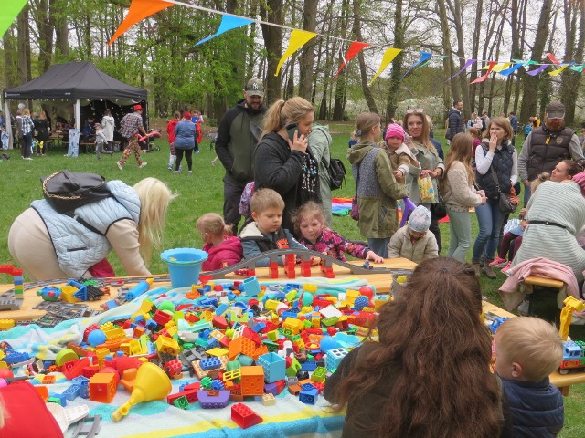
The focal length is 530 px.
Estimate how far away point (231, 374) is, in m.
1.890
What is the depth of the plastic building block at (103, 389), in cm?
178.3
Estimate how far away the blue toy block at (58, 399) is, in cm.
175.2
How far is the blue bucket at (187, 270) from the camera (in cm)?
281.2
